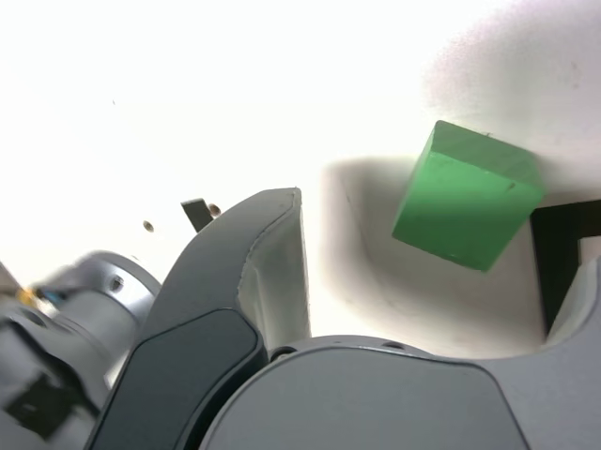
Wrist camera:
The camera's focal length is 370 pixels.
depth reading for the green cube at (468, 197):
13.0 cm
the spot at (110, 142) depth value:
23.4 cm
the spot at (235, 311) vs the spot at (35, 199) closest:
the spot at (235, 311)
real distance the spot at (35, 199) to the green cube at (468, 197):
32.1 cm
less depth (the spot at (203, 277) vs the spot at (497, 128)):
the spot at (203, 277)
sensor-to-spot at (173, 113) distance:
20.6 cm
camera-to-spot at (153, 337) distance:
7.2 cm
